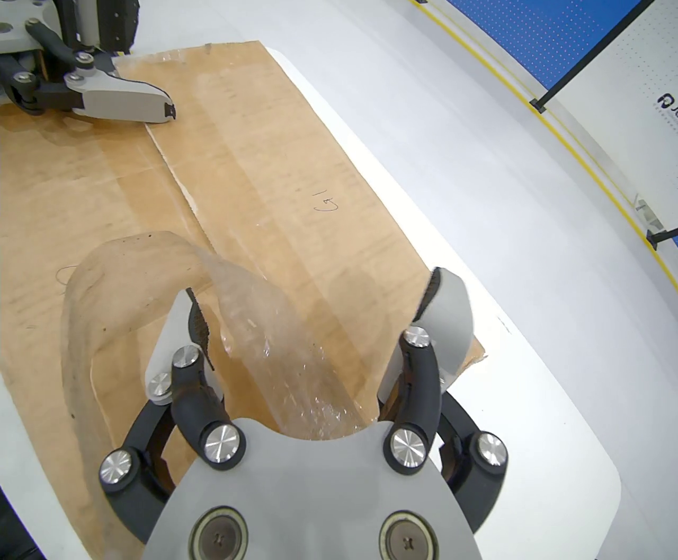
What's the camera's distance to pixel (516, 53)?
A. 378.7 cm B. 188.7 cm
B
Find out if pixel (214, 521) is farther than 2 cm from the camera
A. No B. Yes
B
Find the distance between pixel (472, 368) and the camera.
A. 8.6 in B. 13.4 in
B
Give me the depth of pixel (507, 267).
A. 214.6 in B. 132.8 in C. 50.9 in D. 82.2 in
C
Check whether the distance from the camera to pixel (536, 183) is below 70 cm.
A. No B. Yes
A
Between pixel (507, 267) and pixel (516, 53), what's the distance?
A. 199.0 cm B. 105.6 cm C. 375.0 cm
A
